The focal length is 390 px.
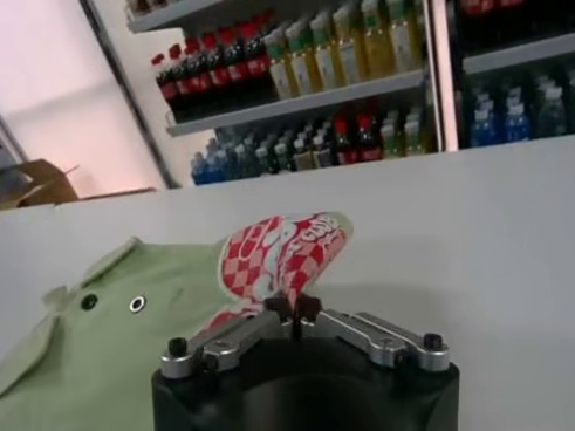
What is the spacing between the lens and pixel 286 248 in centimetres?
24.6

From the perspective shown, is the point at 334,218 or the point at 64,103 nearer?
the point at 334,218

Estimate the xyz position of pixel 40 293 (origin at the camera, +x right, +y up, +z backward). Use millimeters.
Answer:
(-287, -91, -443)

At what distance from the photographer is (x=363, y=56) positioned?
108.9 centimetres

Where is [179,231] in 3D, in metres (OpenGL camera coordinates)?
(-0.130, -0.019, -0.466)

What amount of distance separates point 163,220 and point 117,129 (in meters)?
2.04

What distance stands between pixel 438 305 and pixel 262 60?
108.0cm

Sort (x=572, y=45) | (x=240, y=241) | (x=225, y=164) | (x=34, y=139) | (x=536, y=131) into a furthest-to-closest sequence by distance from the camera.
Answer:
(x=34, y=139)
(x=225, y=164)
(x=536, y=131)
(x=572, y=45)
(x=240, y=241)

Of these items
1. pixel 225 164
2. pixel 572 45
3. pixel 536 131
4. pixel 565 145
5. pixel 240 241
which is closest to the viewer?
pixel 240 241

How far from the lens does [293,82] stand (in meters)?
1.19

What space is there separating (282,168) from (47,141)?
2.02 m

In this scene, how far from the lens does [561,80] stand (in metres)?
1.07

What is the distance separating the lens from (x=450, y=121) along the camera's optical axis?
3.194ft

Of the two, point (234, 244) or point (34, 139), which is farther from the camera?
point (34, 139)

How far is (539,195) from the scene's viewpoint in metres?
0.32

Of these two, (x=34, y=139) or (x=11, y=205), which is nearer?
(x=11, y=205)

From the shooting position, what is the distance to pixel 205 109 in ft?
4.39

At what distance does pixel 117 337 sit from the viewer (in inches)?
12.51

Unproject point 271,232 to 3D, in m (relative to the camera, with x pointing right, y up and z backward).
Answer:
(-0.011, -0.011, -0.258)

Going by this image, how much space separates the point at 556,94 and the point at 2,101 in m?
2.99

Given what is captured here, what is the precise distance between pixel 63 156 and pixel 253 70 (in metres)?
1.97

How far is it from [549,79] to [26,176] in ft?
9.91

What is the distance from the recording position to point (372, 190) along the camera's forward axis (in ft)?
1.34
